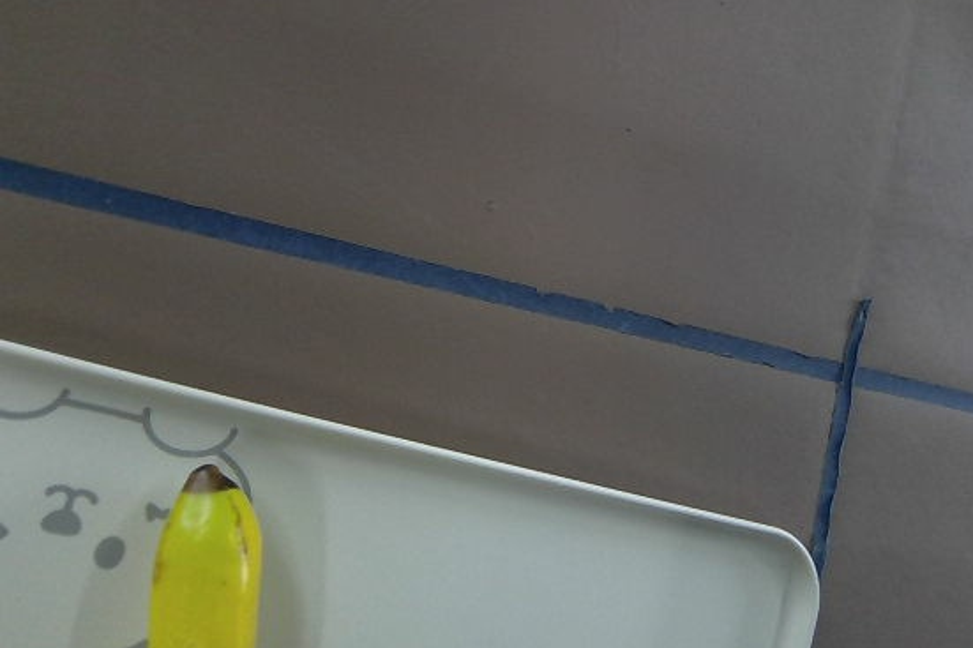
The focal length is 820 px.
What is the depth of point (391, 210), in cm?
31.8
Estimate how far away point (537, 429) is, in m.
0.34
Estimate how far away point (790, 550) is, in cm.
37.2
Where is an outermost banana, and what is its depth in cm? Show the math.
Pixel: (209, 553)
Opposite edges: (156, 562), (260, 569)
Span in the image = sqrt((260 - 156)^2 + (569 - 562)^2) = 104 px
True span ≈ 3.1 cm
Depth = focal length * true span / span in the image = 820 * 3.1 / 104 = 24.4 cm
